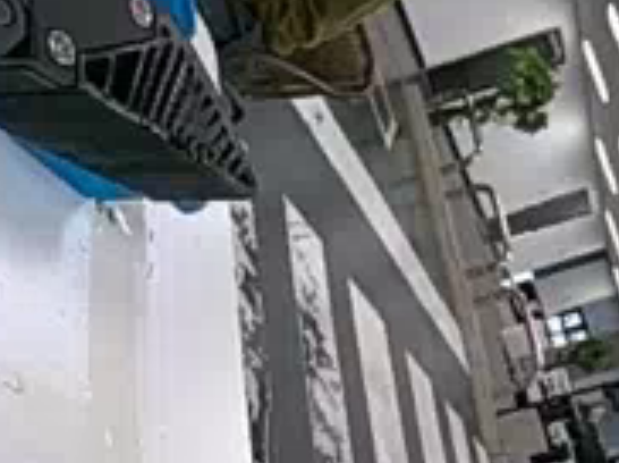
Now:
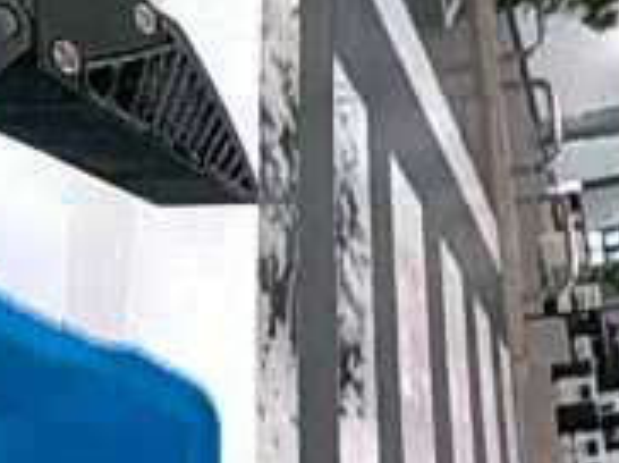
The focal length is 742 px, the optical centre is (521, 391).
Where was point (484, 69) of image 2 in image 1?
[427, 181]
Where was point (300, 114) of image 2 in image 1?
[260, 258]
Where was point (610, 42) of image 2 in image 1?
[543, 140]
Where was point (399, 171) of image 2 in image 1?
[358, 292]
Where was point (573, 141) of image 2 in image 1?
[519, 234]
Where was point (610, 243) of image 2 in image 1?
[570, 325]
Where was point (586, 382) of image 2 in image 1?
out of view
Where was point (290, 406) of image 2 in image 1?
out of view
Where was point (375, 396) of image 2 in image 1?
out of view
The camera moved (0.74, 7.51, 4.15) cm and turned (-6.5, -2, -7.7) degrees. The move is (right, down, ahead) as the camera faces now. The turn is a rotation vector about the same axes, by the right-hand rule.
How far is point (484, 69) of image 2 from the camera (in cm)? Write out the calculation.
In image 1: (427, 181)
Lens distortion: small
With the camera's turn undone = (427, 181) rotated by (6.5, 2, 7.7) degrees = (486, 78)
Disparity in y = 78 − 69 = 9 px, too small to triangulate
Depth by eye ≈ 711.4 cm
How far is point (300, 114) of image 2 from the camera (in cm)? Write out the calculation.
In image 1: (260, 258)
Lens distortion: small
With the camera's turn undone = (260, 258) rotated by (6.5, 2, 7.7) degrees = (308, 138)
Disparity in y = 138 − 114 = 24 px
Pixels from centre = 138 − 391 = -253 px
Depth = (focal length × move down − pixels from centre × move ahead) / disparity = (742 × 7.51 − (-253) × 4.15) / 24 = (5572.42 − (-1049.95)) / 24 = 6622.37 / 24 = 275.9 cm
